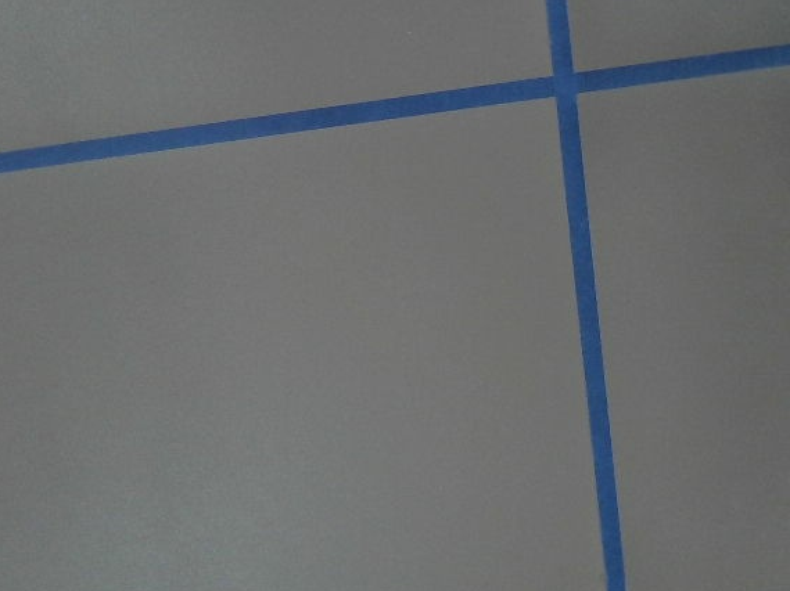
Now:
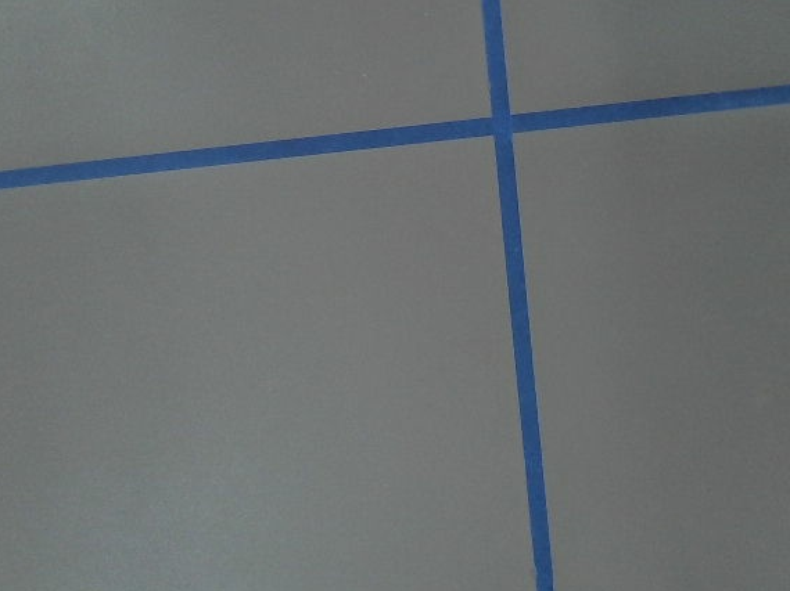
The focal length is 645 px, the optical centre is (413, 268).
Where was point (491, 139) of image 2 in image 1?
[552, 100]
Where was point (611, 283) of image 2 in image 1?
[689, 259]
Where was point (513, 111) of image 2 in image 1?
[577, 69]
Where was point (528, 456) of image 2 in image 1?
[598, 451]
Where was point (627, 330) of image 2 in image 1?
[706, 310]
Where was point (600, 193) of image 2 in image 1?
[676, 158]
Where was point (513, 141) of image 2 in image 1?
[577, 103]
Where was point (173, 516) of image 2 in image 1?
[209, 527]
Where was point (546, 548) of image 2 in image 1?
[619, 551]
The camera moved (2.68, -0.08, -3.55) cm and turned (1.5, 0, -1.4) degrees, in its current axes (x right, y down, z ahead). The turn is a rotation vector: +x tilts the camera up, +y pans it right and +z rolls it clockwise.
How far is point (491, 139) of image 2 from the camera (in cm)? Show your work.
Same point in image 1: (552, 100)
Lens distortion: small
Corrected for the turn = (552, 100) rotated by (-1.5, 0, 1.4) degrees = (555, 121)
Disparity in x = 555 − 491 = 64 px
Pixels from centre = 555 − 413 = 142 px
Depth = (focal length × move right − pixels from centre × move ahead) ÷ disparity = (645 × 2.68 − 142 × (-3.55)) ÷ 64 = (1728.6 − (-504.1)) ÷ 64 = 2232.7 ÷ 64 = 34.9 cm
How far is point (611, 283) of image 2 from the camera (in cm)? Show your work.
Same point in image 1: (689, 259)
Lens distortion: small
Corrected for the turn = (689, 259) rotated by (-1.5, 0, 1.4) degrees = (689, 283)
Disparity in x = 689 − 611 = 78 px
Pixels from centre = 689 − 413 = 276 px
Depth = (focal length × move right − pixels from centre × move ahead) ÷ disparity = (645 × 2.68 − 276 × (-3.55)) ÷ 78 = (1728.6 − (-979.8)) ÷ 78 = 2708.4 ÷ 78 = 34.7 cm
